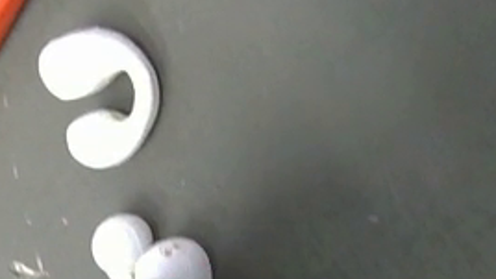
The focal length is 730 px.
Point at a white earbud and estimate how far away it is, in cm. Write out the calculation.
Pixel: (86, 60)
Opposite edges: (80, 30), (130, 156)
Apparent span = sqrt((130 - 80)**2 + (156 - 30)**2) = 136 px
Physical span ~ 2.6 cm
Depth = focal length * physical span / apparent span = 730 * 2.6 / 136 = 14.0 cm
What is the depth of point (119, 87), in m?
0.15
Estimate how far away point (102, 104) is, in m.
0.16
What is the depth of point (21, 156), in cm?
17.7
